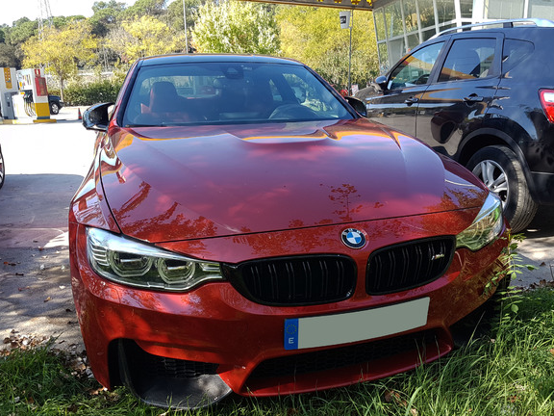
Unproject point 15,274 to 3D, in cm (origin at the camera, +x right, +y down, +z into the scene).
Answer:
(-191, 49, 397)

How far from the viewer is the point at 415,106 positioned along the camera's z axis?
18.0ft

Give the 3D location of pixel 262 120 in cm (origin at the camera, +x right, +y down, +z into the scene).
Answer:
(-9, -53, 330)

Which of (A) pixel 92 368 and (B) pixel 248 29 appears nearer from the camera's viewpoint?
(A) pixel 92 368

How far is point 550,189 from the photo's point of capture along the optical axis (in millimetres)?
3947

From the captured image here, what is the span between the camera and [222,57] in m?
3.96

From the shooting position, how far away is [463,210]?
2242 mm

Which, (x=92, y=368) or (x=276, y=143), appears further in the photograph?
(x=276, y=143)

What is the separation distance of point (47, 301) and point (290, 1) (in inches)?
754

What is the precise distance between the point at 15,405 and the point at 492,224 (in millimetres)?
2112

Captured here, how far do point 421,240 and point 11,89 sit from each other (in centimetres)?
2363

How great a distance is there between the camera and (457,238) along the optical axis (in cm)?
213

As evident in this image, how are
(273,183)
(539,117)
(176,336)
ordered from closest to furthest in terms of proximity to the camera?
(176,336) < (273,183) < (539,117)

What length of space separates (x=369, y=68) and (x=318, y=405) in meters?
34.3

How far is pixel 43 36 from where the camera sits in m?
49.7

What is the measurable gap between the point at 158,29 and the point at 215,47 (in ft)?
104

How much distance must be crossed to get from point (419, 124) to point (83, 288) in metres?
4.18

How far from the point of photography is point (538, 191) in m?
4.04

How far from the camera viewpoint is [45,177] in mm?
8079

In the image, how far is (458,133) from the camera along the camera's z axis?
481cm

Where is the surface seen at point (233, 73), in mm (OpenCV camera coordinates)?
(-300, -923, 3701)

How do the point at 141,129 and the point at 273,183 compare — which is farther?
the point at 141,129

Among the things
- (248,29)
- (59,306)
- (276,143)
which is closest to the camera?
(276,143)
